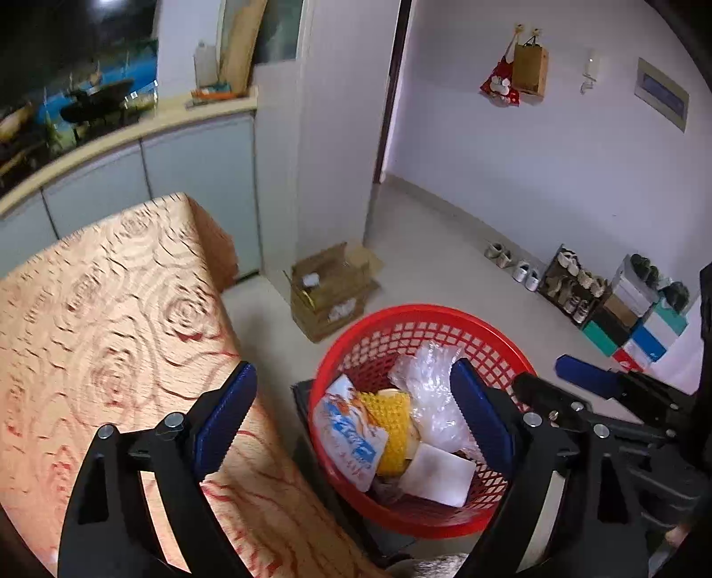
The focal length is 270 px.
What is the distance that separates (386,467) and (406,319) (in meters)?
0.136

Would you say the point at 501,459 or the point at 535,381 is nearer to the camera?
the point at 501,459

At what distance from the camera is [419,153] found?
1847 millimetres

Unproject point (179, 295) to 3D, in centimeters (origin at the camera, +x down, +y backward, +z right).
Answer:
(0.3, -22.0, -16.3)

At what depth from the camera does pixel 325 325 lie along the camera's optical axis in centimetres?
97.0

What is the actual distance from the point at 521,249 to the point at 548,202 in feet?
1.260

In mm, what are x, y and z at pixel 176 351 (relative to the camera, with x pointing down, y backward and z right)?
(47, -180, -140)

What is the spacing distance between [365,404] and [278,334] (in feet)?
2.748

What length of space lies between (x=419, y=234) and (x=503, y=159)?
0.764 metres

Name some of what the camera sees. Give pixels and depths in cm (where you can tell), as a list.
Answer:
- white foam block (438, 476): 18.7 cm
- open cardboard box (329, 289): 90.6 cm
- crumpled clear plastic bag (432, 391)
- blue-and-white snack packet (352, 436): 17.4 cm
- yellow foam net (392, 427)
- orange rose-patterned cloth (111, 311)

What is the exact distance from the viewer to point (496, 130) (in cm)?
133.3

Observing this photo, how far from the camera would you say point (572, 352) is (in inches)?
43.16

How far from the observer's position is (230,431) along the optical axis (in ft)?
0.264

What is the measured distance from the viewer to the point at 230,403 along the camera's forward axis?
0.084 m

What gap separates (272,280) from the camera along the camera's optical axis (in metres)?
1.153

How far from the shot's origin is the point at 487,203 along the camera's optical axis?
163.6cm

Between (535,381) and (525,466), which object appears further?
(535,381)

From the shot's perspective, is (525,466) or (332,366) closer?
(525,466)
